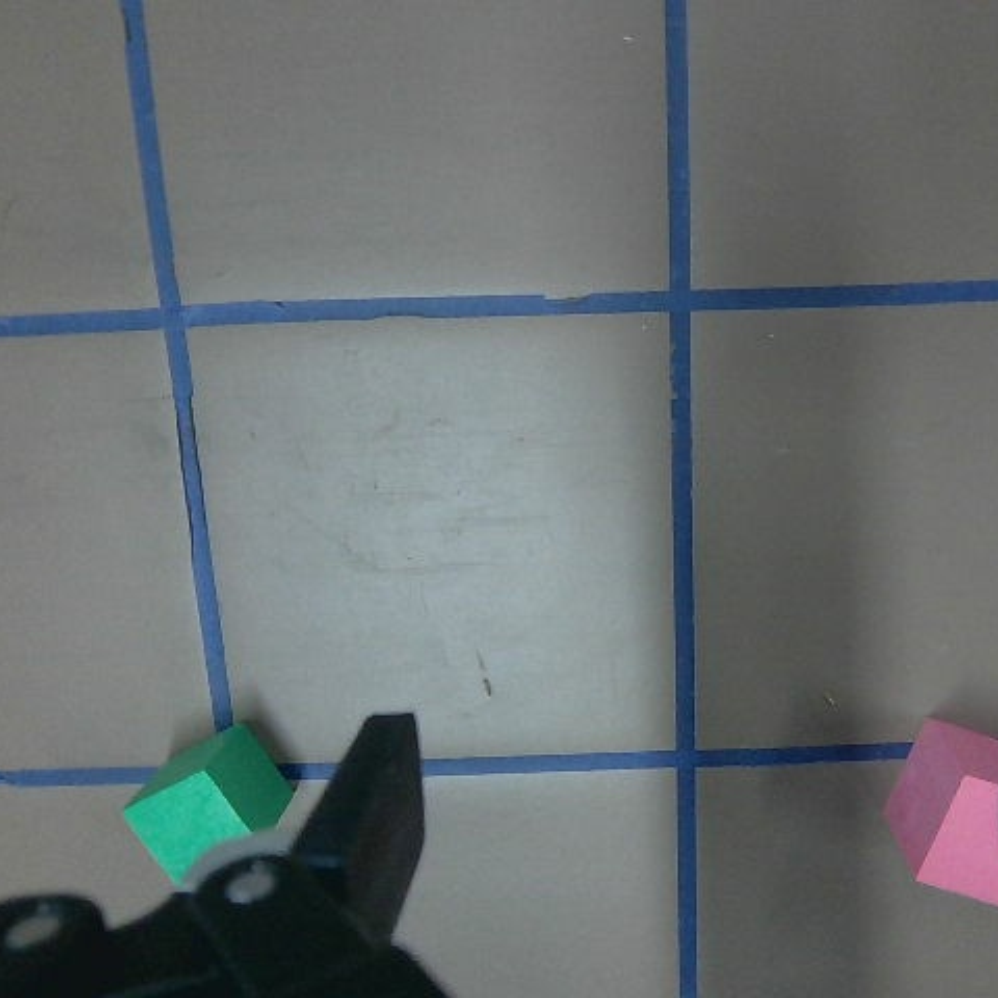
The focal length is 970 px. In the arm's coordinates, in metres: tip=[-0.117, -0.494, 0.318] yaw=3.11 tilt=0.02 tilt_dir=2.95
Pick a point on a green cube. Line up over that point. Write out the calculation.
Green cube: pixel (206, 801)
Going straight down, the gripper lands at: (664, 438)
Offset right in the image ≈ -0.220 m
Offset up in the image ≈ -0.163 m
Image right, in the arm's axes = (cos(yaw), sin(yaw)) = (cos(3.11), sin(3.11)) = (-1.000, 0.032)
Image up, in the arm's axes = (-sin(yaw), cos(yaw)) = (-0.032, -1.000)
Move = offset right · image right + offset up · image up = -0.220 · (-1.000, 0.032) + (-0.163) · (-0.032, -1.000) = (0.225, 0.156) m
Goal = tip + move = (-0.117, -0.494) + (0.225, 0.156) = (0.108, -0.338) m
Distance to move = √(0.225² + 0.156²) = 0.274 m
Lined up before moving (within 0.02 m)? 0.274 ≥ 0.02, so no
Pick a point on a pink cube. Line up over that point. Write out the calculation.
Pink cube: pixel (963, 809)
Going straight down, the gripper lands at: (664, 438)
Offset right in the image ≈ 0.137 m
Offset up in the image ≈ -0.169 m
Image right, in the arm's axes = (cos(yaw), sin(yaw)) = (cos(3.11), sin(3.11)) = (-1.000, 0.032)
Image up, in the arm's axes = (-sin(yaw), cos(yaw)) = (-0.032, -1.000)
Move = offset right · image right + offset up · image up = 0.137 · (-1.000, 0.032) + (-0.169) · (-0.032, -1.000) = (-0.132, 0.173) m
Goal = tip + move = (-0.117, -0.494) + (-0.132, 0.173) = (-0.249, -0.321) m
Distance to move = √((-0.132)² + 0.173²) = 0.218 m
Lined up before moving (within 0.02 m)? 0.218 ≥ 0.02, so no
